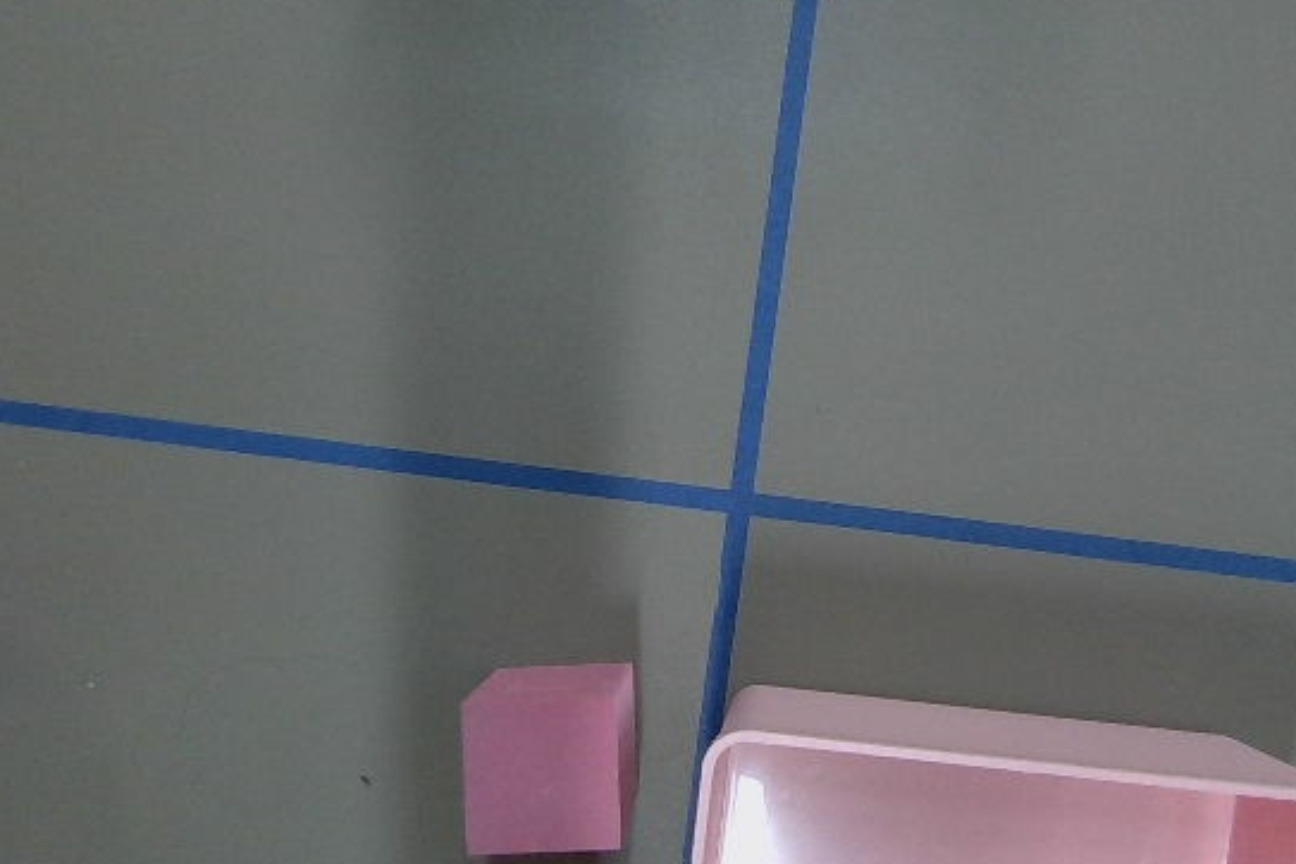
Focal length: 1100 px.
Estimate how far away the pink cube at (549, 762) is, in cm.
44.5
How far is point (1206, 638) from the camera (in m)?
0.48
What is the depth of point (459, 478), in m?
0.48
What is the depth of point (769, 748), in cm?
48.4
